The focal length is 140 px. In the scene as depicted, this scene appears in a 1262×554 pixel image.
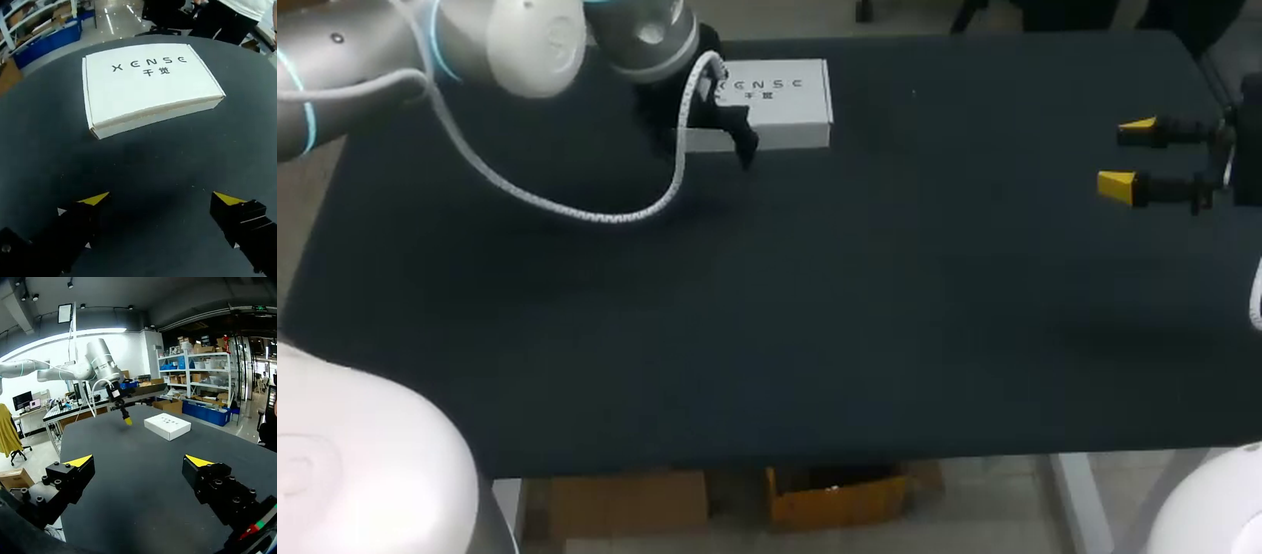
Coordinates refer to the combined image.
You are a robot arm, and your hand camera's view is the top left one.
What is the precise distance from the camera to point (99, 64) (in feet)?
0.64

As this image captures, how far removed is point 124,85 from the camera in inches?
7.07

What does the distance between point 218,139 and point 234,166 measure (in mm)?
55

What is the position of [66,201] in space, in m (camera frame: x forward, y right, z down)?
(0.165, -0.108, 0.086)

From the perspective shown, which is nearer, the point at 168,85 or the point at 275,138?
the point at 168,85

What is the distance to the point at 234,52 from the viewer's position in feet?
0.99

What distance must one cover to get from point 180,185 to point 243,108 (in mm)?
218

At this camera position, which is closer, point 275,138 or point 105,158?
point 105,158

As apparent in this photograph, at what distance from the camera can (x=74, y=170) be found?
18.0cm

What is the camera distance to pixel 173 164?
18.6 cm

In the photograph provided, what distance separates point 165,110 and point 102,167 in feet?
0.38

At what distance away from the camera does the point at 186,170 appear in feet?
0.60

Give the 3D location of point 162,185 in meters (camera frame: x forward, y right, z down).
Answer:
(0.177, 0.031, 0.063)

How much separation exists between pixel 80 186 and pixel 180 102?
7.12 inches

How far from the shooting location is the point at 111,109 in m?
0.17

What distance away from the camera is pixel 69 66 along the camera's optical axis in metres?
0.25
